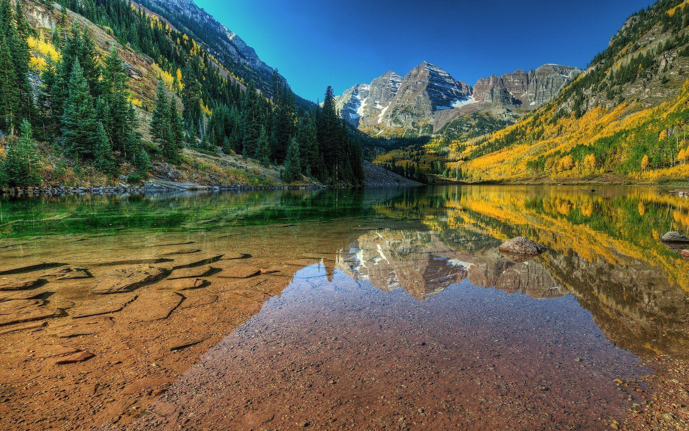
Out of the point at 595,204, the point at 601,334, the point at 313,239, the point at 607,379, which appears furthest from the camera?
the point at 595,204

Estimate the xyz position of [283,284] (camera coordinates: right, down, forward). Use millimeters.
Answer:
(-1659, 1894, 7828)

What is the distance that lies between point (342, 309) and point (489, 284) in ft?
14.8

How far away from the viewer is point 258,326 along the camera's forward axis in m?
5.47

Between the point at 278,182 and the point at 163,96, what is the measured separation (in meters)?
29.7

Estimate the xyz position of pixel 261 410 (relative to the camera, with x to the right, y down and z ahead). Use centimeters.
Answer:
(-98, 229, 337)

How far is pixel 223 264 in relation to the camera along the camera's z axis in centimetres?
946

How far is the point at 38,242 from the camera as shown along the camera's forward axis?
12062 mm

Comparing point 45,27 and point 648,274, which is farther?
point 45,27

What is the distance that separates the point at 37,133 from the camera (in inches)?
1740

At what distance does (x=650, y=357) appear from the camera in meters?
4.52

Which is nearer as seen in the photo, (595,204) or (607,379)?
(607,379)

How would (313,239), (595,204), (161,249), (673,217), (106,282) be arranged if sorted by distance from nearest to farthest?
(106,282)
(161,249)
(313,239)
(673,217)
(595,204)

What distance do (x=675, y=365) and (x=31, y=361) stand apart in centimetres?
952

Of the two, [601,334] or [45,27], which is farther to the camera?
[45,27]

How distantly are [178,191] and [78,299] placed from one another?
52036mm

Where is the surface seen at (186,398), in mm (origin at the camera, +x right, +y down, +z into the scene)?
(-1929, 2241, 3510)

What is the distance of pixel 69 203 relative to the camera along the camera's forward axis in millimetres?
28609

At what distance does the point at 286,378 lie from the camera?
3.97 m

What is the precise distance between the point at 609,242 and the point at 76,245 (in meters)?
22.6

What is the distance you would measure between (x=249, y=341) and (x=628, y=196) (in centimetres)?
5757

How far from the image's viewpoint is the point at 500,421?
3.21m

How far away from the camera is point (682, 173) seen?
74438 mm
